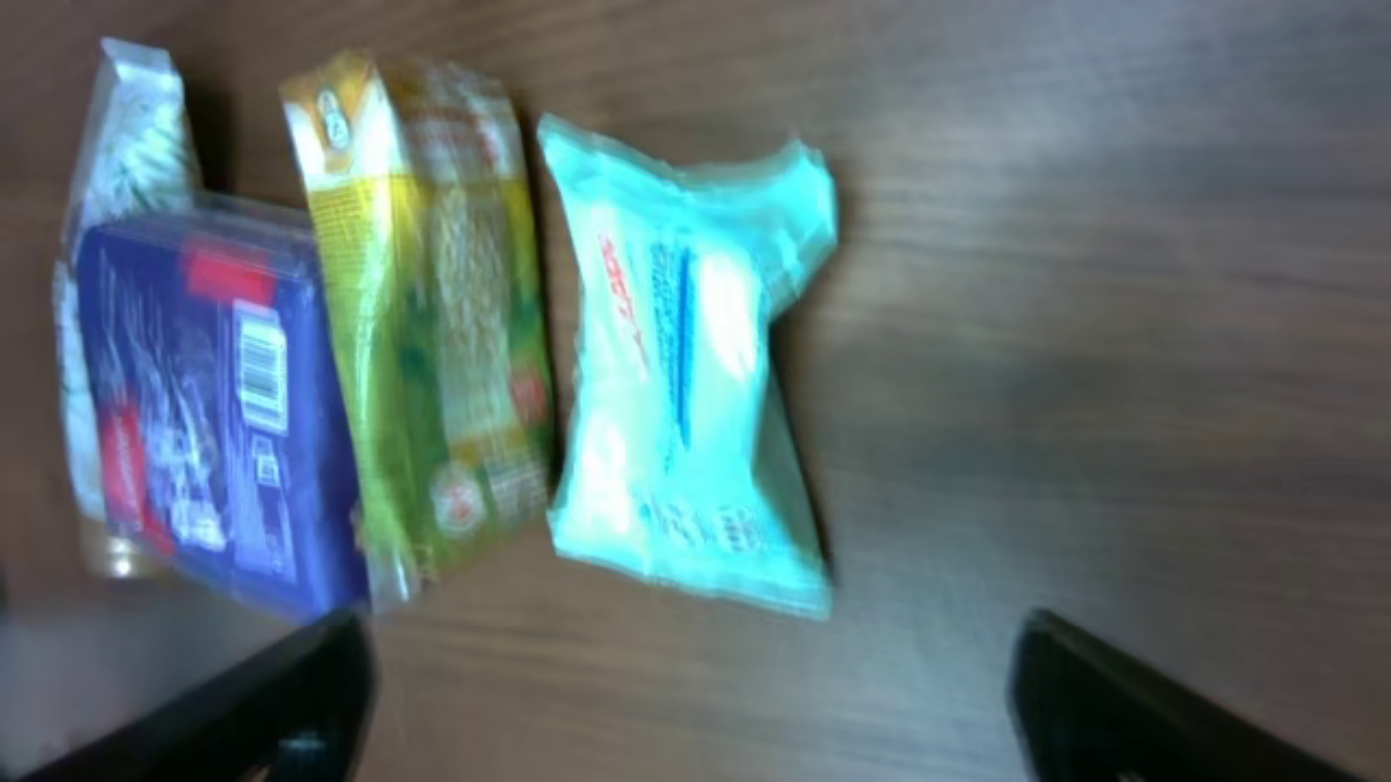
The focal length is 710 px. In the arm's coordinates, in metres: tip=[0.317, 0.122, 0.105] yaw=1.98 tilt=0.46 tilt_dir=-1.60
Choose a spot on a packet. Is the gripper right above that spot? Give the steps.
Packet: pixel (403, 129)
Going straight down, the gripper lands at: (858, 424)
Error right in the picture ~ -0.109 m
Error up in the picture ~ 0.078 m
Picture right, in the arm's axes = (cos(yaw), sin(yaw)) = (cos(1.98), sin(1.98)) = (-0.398, 0.917)
Picture up, in the arm's axes = (-sin(yaw), cos(yaw)) = (-0.917, -0.398)
Move = error right * picture right + error up * picture up = -0.109 * (-0.398, 0.917) + 0.078 * (-0.917, -0.398) = (-0.028, -0.131) m
Target = tip + move = (0.317, 0.122) + (-0.028, -0.131) = (0.289, -0.009) m
Distance to move = sqrt((-0.028)**2 + (-0.131)**2) = 0.134 m
Lined up (within 0.02 m)? 0.134 >= 0.02, so no
